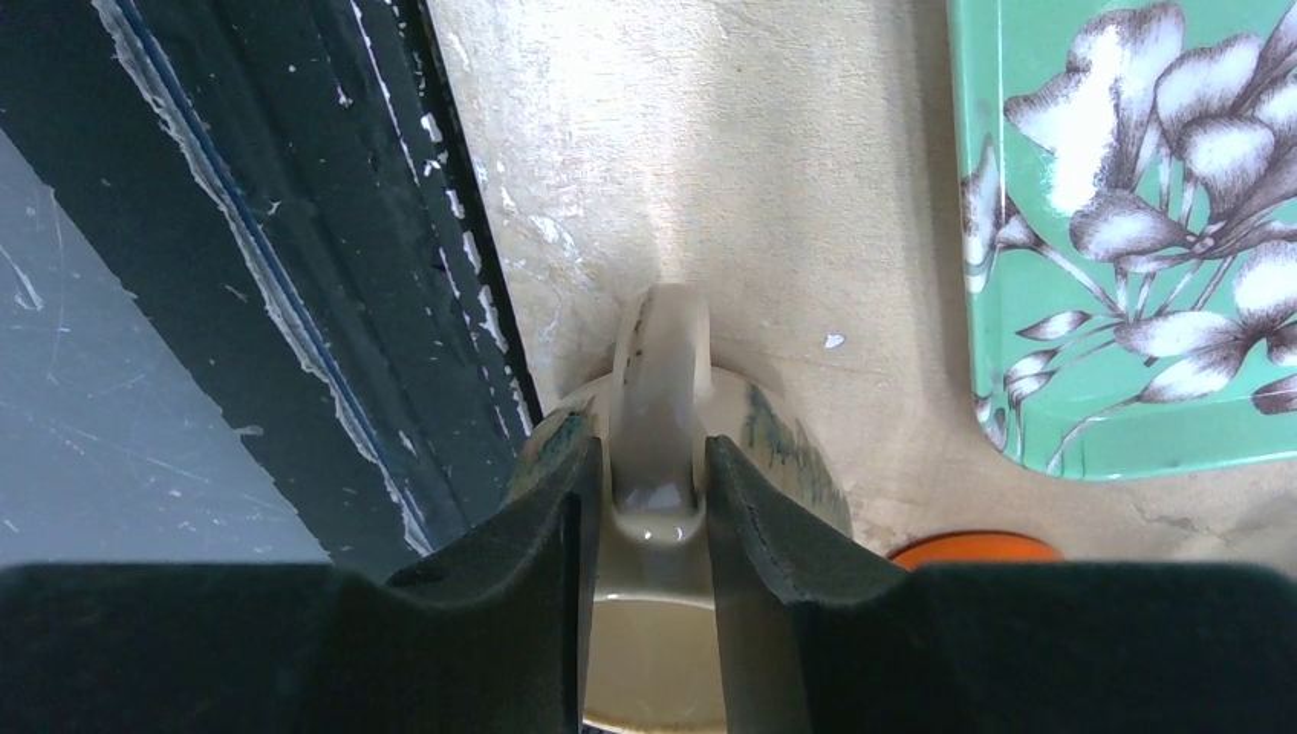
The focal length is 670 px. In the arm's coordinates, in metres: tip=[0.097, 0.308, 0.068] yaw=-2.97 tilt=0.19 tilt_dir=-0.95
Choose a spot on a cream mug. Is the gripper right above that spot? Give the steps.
Cream mug: pixel (669, 401)
Going straight down, the gripper lands at: (653, 445)
Offset right in the image ≈ 0.003 m
Offset up in the image ≈ 0.010 m
Image right, in the arm's axes = (cos(yaw), sin(yaw)) = (cos(-2.97), sin(-2.97)) = (-0.985, -0.171)
Image up, in the arm's axes = (-sin(yaw), cos(yaw)) = (0.171, -0.985)
Move = offset right × image right + offset up × image up = 0.003 × (-0.985, -0.171) + 0.010 × (0.171, -0.985) = (-0.001, -0.010) m
Goal = tip + move = (0.097, 0.308) + (-0.001, -0.010) = (0.096, 0.298) m
Distance to move = √((-0.001)² + (-0.010)²) = 0.010 m
Lined up (within 0.02 m)? 0.010 < 0.02, so yes
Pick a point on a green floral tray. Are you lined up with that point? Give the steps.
Green floral tray: pixel (1127, 98)
Going straight down, the gripper lands at: (653, 445)
Offset right in the image ≈ 0.099 m
Offset up in the image ≈ 0.061 m
Image right, in the arm's axes = (cos(yaw), sin(yaw)) = (cos(-2.97), sin(-2.97)) = (-0.985, -0.171)
Image up, in the arm's axes = (-sin(yaw), cos(yaw)) = (0.171, -0.985)
Move = offset right × image right + offset up × image up = 0.099 × (-0.985, -0.171) + 0.061 × (0.171, -0.985) = (-0.087, -0.077) m
Goal = tip + move = (0.097, 0.308) + (-0.087, -0.077) = (0.010, 0.231) m
Distance to move = √((-0.087)² + (-0.077)²) = 0.116 m
Lined up (within 0.02 m)? 0.116 ≥ 0.02, so no
